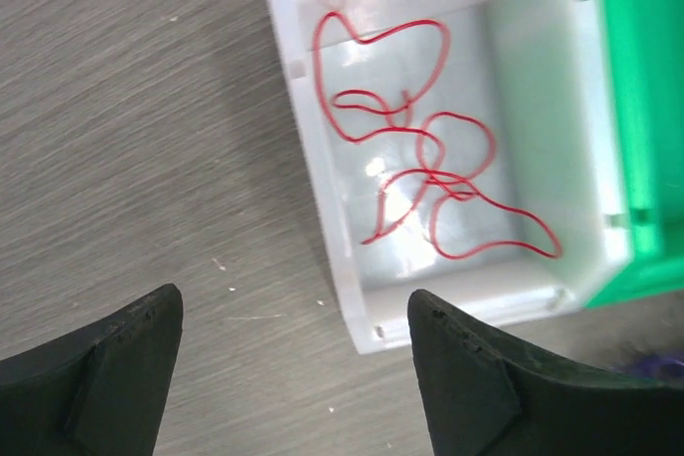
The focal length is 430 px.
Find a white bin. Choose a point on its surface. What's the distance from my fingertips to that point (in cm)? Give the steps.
Where the fingertips would meet: pixel (293, 293), depth ~ 14.9 cm
White bin: pixel (525, 74), depth ~ 21.1 cm
Ahead = object depth - fingertip depth = 21.1 - 14.9 = 6.2 cm
Right of the fingertips ~ 11.4 cm
Down from the fingertips ~ -10.1 cm
Total distance = sqrt(ahead**2 + right**2 + down**2) = sqrt(6.2**2 + 11.4**2 + (-10.1)**2) = 16.4 cm
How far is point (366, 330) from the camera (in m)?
0.216
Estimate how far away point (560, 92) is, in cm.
18.2
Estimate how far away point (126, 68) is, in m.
0.251
